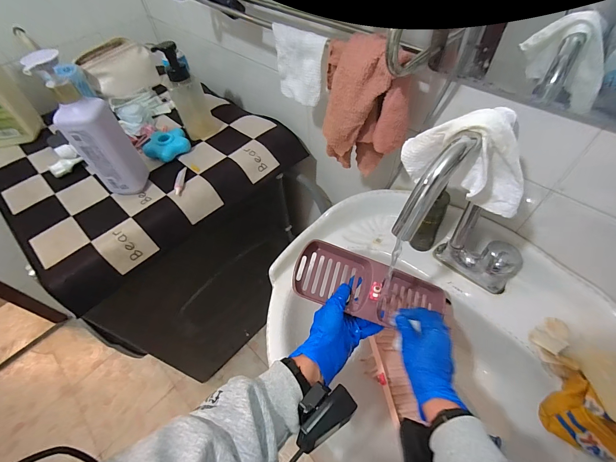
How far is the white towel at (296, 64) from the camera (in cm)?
49.7
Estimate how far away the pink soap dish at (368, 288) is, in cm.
46.6
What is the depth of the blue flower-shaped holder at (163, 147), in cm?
69.4
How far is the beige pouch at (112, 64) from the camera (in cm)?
83.3
